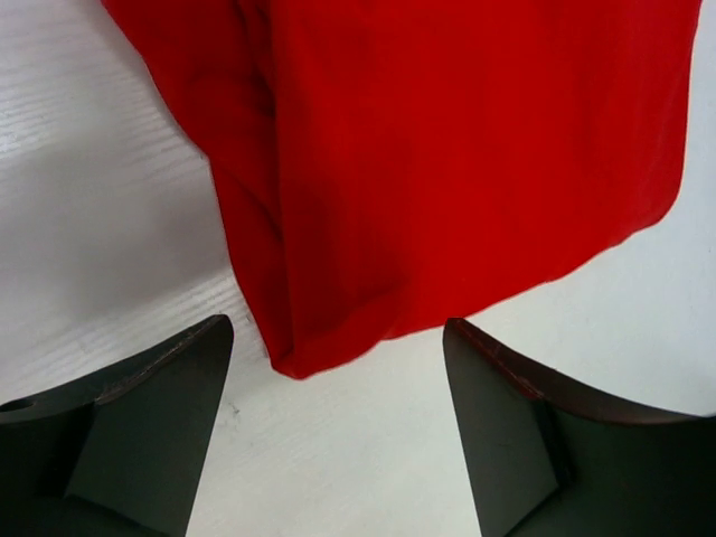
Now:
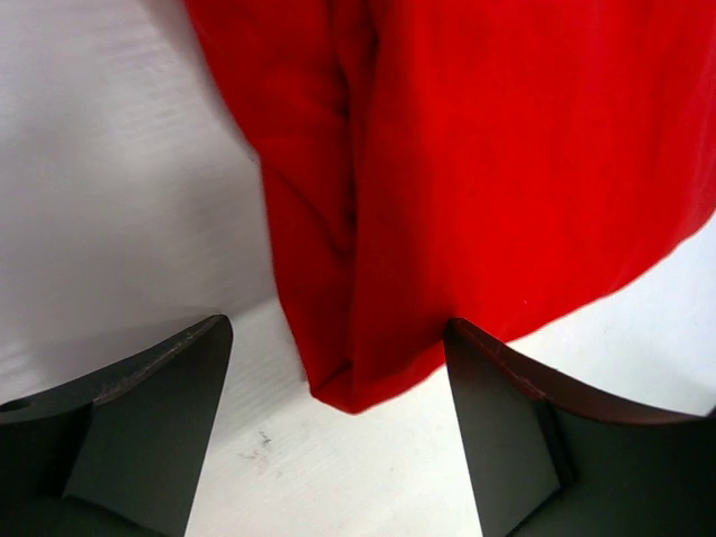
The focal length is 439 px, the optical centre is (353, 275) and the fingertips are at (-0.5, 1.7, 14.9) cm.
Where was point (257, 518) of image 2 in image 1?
[232, 486]
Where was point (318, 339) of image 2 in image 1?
[274, 316]
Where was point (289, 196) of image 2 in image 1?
[236, 189]
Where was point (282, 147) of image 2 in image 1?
[225, 145]
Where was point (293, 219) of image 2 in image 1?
[243, 209]
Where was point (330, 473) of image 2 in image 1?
[304, 446]
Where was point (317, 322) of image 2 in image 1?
[272, 301]
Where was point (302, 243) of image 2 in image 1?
[253, 230]
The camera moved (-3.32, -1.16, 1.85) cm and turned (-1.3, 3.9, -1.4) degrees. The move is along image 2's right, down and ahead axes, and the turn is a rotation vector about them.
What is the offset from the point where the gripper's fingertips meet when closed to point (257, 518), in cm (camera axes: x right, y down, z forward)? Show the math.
Match in image 1: (232, 486)
Lens distortion: small
Corrected for the turn = (232, 486) rotated by (1.3, -3.9, 1.4) degrees = (196, 475)
Disparity in x = 196 - 257 = -61 px
Pixels from centre = 196 - 353 = -157 px
Depth = (focal length × move right - pixels from centre × move ahead) / disparity = (439 × (-3.32) - (-157) × 1.85) / (-61) = (-1457.48 - (-290.45)) / (-61) = -1167.03 / (-61) = 19.1 cm
Right of the camera ≈ -4.2 cm
Down from the camera ≈ 10.7 cm
Offset = (right, down, depth) - fingertips = (-4.2, 10.7, 19.1) - (-0.5, 1.7, 14.9) = (-3.7, 9.0, 4.2) cm
Would the fingertips close on that exact spot? no
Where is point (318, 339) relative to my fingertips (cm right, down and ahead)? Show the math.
Match in image 1: (274, 316)
Lens distortion: small
Corrected for the turn = (274, 316) rotated by (1.3, -3.9, 1.4) degrees = (242, 304)
Disparity in x = 242 - 318 = -76 px
Pixels from centre = 242 - 353 = -111 px
Depth = (focal length × move right - pixels from centre × move ahead) / disparity = (439 × (-3.32) - (-111) × 1.85) / (-76) = (-1457.48 - (-205.35)) / (-76) = -1252.13 / (-76) = 16.5 cm
Right of the camera = (x - centre x) × depth / focal length = (318 - 353) × 16.5 / 439 = -1.3 cm
Down from the camera = (y - centre y) × depth / focal length = (339 - 275) × 16.5 / 439 = 2.4 cm
Offset = (right, down, depth) - fingertips = (-1.3, 2.4, 16.5) - (-0.5, 1.7, 14.9) = (-0.8, 0.7, 1.6) cm
Would the fingertips close on that exact spot? maybe
